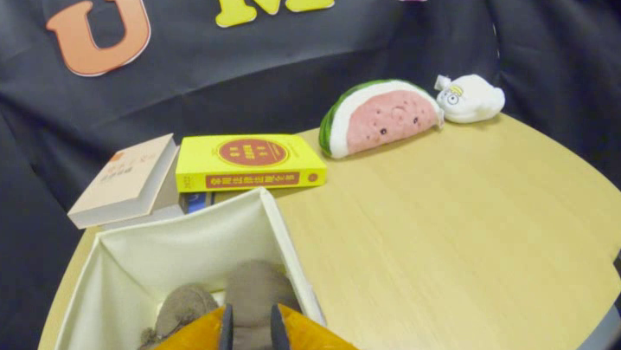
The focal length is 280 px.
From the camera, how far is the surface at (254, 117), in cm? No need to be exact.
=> 79
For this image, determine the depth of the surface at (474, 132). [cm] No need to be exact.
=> 61
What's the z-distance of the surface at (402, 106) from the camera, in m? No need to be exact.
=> 0.56
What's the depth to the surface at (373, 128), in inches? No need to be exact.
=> 22
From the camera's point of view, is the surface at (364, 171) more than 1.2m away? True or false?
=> false
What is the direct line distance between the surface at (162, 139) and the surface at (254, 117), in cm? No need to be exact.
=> 30
